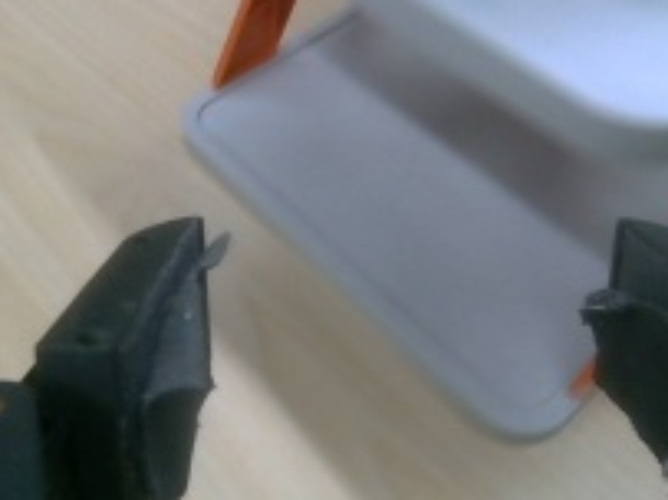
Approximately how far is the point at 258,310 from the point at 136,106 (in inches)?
5.74

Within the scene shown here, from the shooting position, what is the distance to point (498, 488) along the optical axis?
0.877 feet

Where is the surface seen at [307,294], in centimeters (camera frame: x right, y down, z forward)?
(-1.1, 1.9, 31.6)

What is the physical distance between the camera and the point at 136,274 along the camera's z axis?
0.084 m

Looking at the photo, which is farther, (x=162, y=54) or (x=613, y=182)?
(x=162, y=54)

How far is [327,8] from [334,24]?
0.019 metres

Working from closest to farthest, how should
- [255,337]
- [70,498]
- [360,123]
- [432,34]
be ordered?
[70,498] < [432,34] < [255,337] < [360,123]

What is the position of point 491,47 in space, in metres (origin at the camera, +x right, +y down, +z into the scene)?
(0.035, -0.045, 0.155)

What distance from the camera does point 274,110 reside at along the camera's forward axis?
1.209 feet

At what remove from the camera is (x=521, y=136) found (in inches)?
13.83

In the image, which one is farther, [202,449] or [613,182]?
[613,182]

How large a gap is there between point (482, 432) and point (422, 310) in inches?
2.14

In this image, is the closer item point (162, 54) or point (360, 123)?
point (360, 123)

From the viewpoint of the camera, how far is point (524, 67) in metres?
0.151

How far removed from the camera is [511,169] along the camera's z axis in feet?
1.118

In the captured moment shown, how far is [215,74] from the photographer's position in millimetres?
371

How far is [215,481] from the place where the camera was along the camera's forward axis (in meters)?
0.273

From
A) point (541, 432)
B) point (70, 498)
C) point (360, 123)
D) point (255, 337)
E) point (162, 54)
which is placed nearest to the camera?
point (70, 498)

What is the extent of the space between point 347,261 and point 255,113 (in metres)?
0.102

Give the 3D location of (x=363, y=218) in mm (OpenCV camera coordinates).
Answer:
(14, -15, 330)

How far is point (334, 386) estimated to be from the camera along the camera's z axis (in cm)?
29.2

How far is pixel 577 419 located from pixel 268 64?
23.7cm
